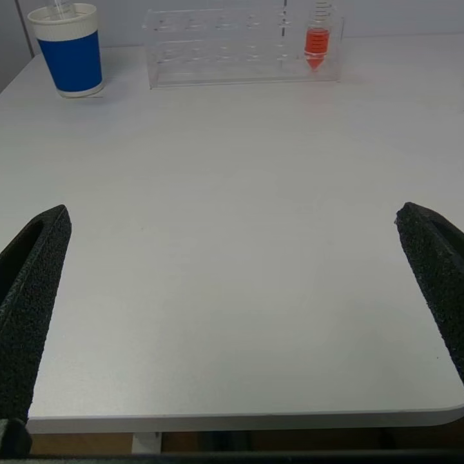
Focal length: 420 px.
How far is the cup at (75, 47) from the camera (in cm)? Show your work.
Actual size ≈ 6.9 cm
Edge pixels: (40, 51), (99, 45)
Apparent size = √((99 − 40)² + (51 − 45)²) = 59 px
Distance from the camera = focal length × actual size / apparent size = 420 × 6.9 / 59 = 49.1 cm
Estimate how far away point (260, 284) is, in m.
0.281
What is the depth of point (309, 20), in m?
0.635
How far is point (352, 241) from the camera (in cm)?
30.7
